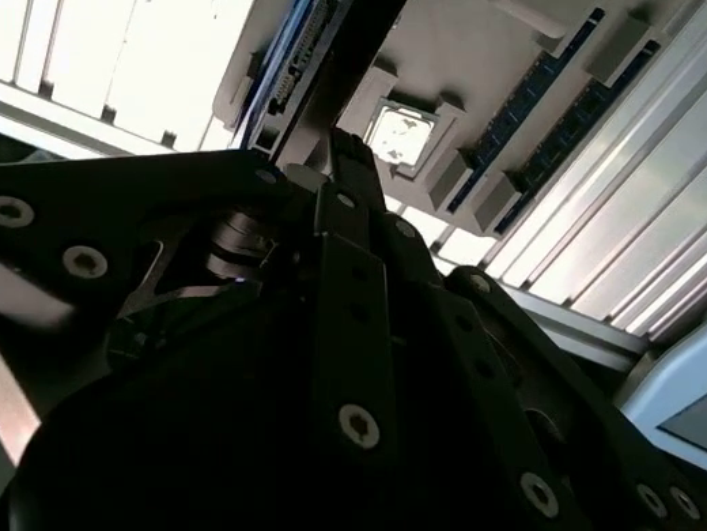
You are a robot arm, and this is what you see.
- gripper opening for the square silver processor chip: 0.034 m
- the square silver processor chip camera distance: 0.319 m
